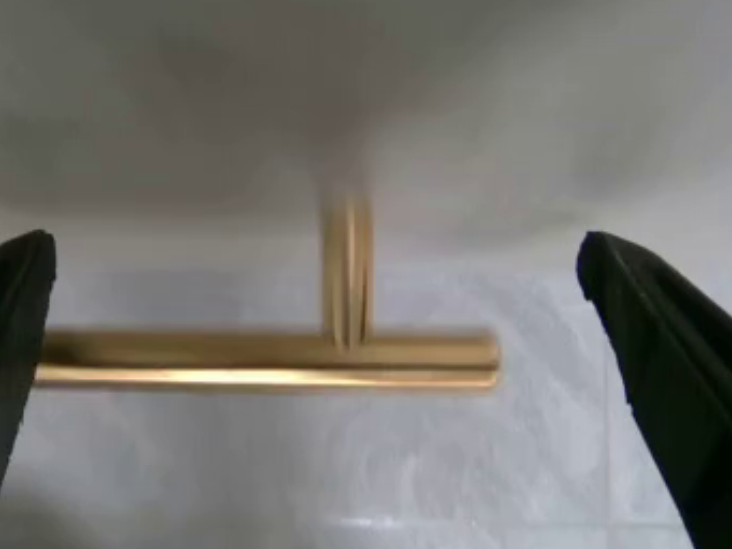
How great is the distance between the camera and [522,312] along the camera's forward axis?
0.597 meters

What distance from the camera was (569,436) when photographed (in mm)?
599

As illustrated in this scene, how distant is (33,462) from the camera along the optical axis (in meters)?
0.547

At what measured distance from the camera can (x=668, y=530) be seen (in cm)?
59.5

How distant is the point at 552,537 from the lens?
576mm

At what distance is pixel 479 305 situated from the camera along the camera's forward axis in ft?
1.942

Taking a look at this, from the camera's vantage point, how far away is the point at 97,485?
0.547 meters
